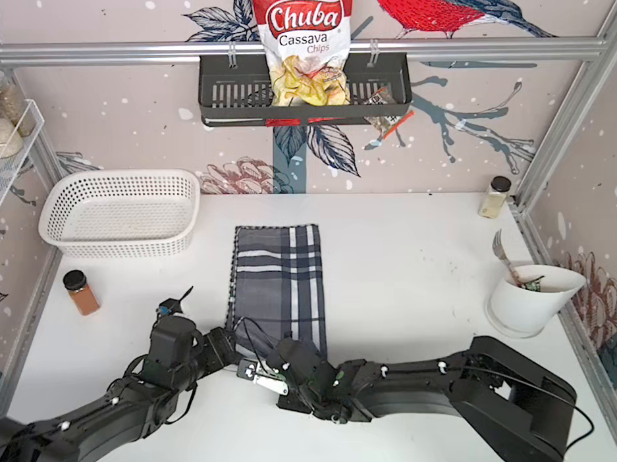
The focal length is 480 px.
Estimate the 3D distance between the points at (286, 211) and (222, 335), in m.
0.503
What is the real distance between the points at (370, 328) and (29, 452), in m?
0.694
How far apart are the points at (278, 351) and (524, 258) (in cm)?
71.1
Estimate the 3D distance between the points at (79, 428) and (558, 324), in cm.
95.2
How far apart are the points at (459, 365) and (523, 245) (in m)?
0.750
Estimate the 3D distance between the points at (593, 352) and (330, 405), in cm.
68.4
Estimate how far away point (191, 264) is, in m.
1.119
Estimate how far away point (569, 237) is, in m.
1.109
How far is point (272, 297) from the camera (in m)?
1.059
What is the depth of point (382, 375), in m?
0.619
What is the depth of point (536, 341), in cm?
97.8
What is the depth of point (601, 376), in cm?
98.3
